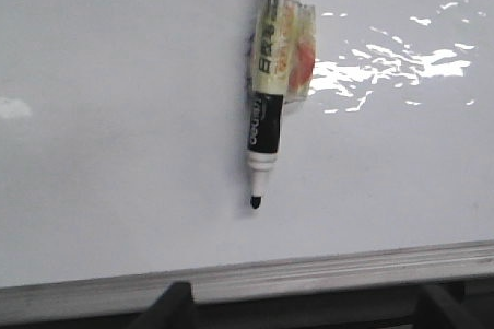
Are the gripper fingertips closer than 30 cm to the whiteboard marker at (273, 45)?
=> Yes
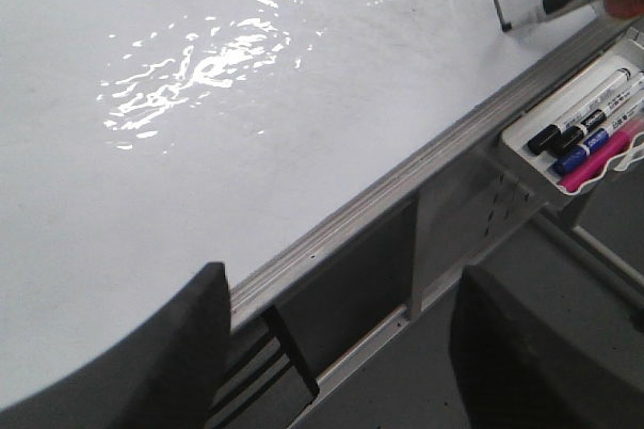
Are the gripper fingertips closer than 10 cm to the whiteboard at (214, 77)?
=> No
